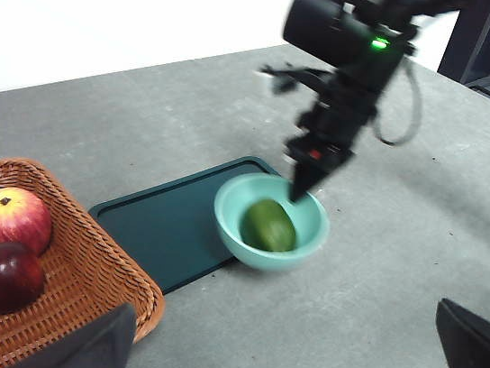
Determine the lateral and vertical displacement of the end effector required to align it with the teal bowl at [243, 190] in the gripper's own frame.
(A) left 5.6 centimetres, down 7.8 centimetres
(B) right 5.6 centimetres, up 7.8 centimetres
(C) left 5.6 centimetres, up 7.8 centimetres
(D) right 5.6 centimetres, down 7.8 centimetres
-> (A)
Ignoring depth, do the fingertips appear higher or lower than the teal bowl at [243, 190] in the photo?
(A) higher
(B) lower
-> (B)
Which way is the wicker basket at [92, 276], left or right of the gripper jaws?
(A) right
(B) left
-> (B)
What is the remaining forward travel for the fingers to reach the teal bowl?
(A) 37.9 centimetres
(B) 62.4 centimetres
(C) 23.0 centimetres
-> (A)
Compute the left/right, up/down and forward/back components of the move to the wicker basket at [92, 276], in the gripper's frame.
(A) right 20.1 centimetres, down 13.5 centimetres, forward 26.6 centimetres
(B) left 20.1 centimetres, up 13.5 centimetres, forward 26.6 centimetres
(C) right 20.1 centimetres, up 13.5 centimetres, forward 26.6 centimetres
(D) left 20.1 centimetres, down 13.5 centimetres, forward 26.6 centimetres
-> (D)
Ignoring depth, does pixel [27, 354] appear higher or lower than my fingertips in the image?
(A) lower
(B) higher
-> (A)
